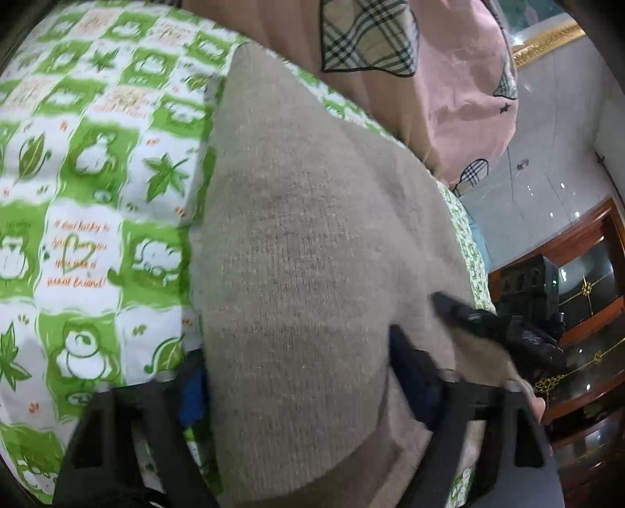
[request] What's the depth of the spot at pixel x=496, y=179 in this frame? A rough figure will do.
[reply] 43 inches.
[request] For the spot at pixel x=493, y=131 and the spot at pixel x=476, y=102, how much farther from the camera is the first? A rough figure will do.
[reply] The spot at pixel x=493, y=131 is 3 inches farther back.
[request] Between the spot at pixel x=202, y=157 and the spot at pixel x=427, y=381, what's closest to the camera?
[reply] Going with the spot at pixel x=427, y=381.
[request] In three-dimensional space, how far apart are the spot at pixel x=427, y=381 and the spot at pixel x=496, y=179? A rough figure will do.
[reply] That's roughly 64 inches.
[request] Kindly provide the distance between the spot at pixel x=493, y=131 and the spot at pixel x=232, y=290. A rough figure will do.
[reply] Around 28 inches, point to point.
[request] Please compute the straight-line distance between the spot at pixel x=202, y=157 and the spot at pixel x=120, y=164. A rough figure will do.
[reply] It comes to 2 inches.
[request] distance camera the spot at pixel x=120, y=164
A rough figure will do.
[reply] About 3 inches.
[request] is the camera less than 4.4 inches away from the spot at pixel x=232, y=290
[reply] Yes.
